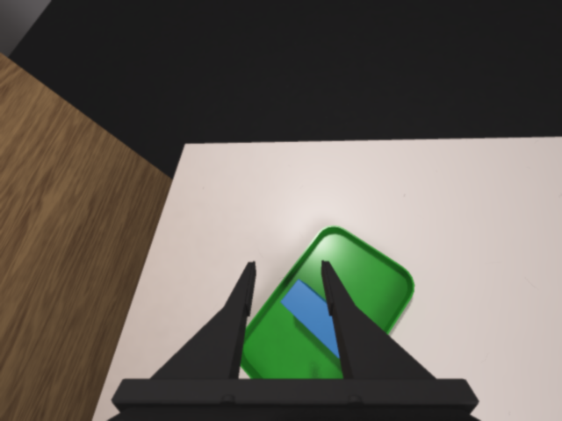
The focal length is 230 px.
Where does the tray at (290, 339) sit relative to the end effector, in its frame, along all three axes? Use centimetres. The fingertips need to go 0.7 centimeters right, 22.5 centimeters down and 10.0 centimeters forward.
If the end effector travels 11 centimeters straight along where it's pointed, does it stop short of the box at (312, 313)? Nope
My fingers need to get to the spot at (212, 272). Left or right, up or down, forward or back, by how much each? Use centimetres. 12.2 centimeters left, 18.8 centimeters down and 19.1 centimeters forward.
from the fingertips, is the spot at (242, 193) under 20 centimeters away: Nope
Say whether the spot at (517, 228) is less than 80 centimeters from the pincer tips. Yep
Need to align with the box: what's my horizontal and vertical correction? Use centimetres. 2.8 centimeters right and 12.8 centimeters down, roughly.
